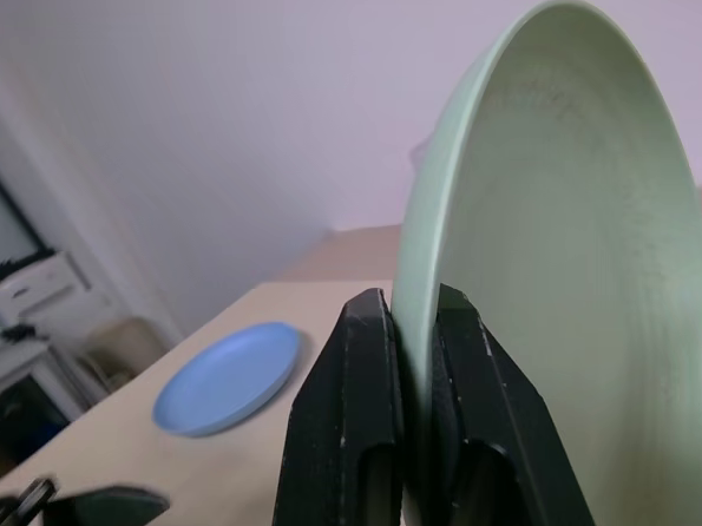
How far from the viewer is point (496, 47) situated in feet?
0.30

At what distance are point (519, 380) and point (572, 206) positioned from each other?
0.395 ft

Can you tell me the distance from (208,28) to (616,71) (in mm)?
870

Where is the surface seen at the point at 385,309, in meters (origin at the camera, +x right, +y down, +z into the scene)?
(0.006, 0.008, 0.076)

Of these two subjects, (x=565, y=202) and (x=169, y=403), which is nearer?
(x=565, y=202)

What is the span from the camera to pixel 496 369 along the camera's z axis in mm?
65

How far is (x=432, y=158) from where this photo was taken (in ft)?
0.27

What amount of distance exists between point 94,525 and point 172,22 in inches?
36.05

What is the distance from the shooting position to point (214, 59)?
89.2 centimetres

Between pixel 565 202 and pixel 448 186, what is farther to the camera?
pixel 565 202

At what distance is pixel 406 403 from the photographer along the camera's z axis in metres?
0.07

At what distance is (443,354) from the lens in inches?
2.64

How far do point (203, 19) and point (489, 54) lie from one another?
91.4 centimetres

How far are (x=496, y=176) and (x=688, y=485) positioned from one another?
0.14m

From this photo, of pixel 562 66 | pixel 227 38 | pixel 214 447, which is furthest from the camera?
pixel 227 38

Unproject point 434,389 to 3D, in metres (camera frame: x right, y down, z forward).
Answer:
(0.012, 0.018, 0.067)

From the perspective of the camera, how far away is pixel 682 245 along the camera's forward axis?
189mm

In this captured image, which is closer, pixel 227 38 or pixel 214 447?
pixel 214 447

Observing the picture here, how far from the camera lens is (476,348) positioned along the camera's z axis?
0.222ft

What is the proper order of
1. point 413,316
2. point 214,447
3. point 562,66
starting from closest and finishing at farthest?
point 413,316, point 562,66, point 214,447

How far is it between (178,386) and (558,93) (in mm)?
570

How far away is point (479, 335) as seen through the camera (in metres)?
0.07

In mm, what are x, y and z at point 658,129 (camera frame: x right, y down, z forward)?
(116, -50, 175)
